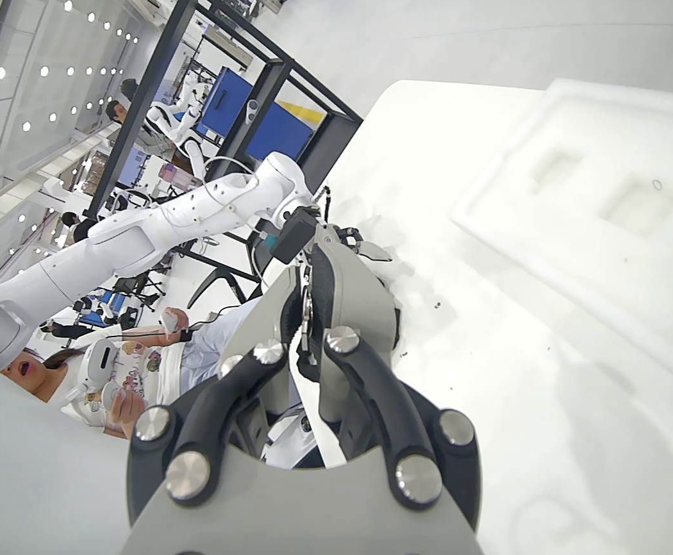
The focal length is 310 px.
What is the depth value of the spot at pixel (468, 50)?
56.4 inches

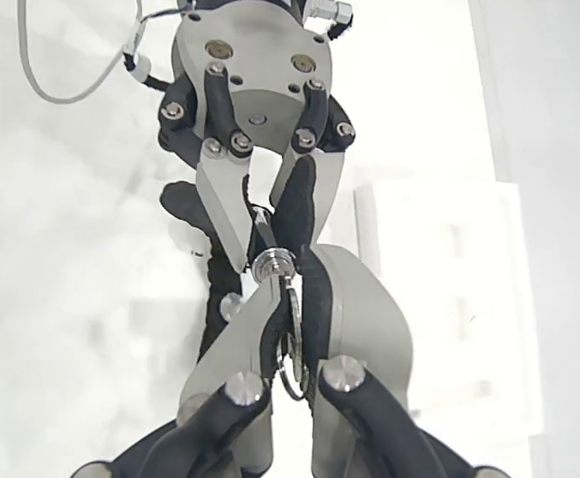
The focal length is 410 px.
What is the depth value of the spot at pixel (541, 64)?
57.7 inches

